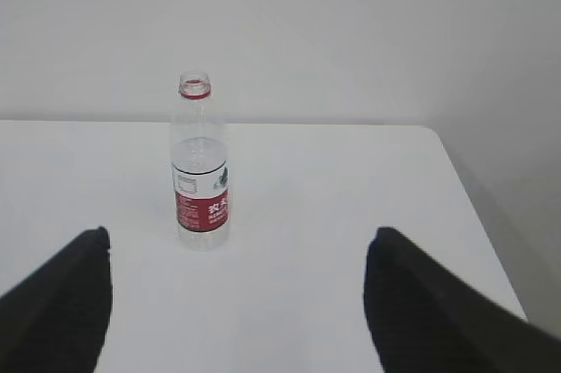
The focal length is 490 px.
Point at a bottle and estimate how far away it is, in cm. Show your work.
Pixel: (199, 152)
Opposite edges: (171, 161), (226, 160)
Size in pixels = sqrt((226 - 171)**2 + (161 - 160)**2) = 55 px
Physical size ~ 5.8 cm
Depth = focal length * physical size / size in pixels = 490 * 5.8 / 55 = 51.7 cm
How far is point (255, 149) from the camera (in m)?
0.758
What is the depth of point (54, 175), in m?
0.706
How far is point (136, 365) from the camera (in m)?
0.480
